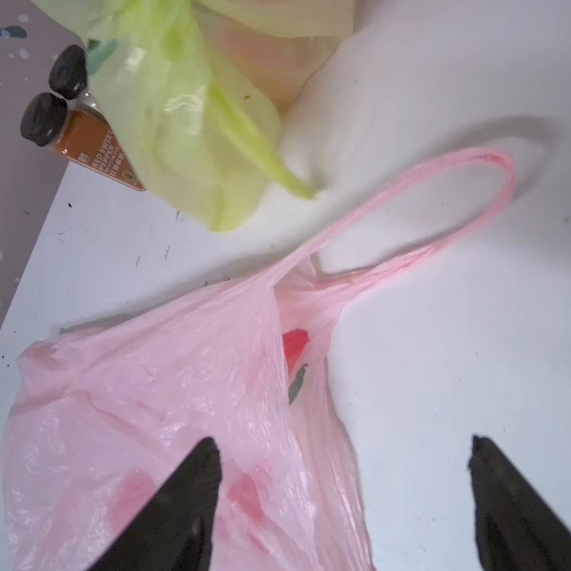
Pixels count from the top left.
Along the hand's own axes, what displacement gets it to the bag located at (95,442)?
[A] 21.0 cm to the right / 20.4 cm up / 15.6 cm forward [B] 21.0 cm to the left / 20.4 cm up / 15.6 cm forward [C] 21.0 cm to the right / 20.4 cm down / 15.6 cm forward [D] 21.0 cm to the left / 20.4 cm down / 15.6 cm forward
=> D
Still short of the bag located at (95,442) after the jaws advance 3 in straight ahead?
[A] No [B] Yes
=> B
